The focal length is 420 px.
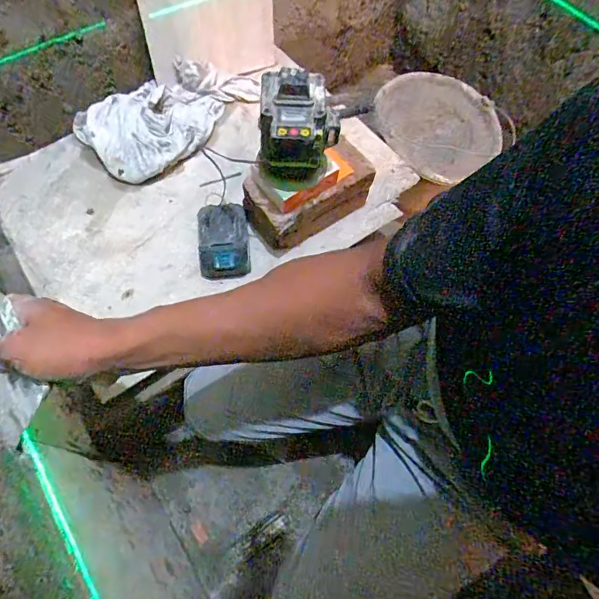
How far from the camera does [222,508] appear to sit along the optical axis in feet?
2.493

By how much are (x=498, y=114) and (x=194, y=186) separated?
2.132ft

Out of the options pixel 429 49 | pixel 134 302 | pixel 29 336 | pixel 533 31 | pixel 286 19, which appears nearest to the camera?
pixel 29 336

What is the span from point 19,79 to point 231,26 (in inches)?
14.38

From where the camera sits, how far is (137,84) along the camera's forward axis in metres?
0.769

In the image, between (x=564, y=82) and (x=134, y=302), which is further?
(x=564, y=82)

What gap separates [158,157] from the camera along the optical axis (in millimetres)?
709

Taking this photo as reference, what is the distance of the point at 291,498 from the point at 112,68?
0.831 meters

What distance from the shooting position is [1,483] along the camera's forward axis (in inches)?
13.66

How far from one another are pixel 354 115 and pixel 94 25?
457mm

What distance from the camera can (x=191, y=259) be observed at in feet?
2.173

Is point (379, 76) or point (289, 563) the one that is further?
point (379, 76)

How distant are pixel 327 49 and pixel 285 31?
0.482 feet

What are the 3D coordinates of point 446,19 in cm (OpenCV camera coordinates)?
(36.7, -69.7, 104.8)

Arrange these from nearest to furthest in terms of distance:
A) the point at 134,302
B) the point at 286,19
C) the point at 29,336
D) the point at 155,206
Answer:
the point at 29,336
the point at 134,302
the point at 155,206
the point at 286,19

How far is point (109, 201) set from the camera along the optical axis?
0.709 meters

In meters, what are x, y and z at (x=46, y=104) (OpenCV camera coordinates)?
(-0.425, -0.327, 0.707)

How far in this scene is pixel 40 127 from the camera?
72.4cm

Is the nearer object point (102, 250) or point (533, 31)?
point (102, 250)

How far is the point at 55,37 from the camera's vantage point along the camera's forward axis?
655 mm

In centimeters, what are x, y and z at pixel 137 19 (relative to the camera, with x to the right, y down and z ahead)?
(-26.5, -46.0, 69.1)

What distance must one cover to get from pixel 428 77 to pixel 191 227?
2.071 ft

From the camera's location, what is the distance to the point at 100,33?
0.678 metres
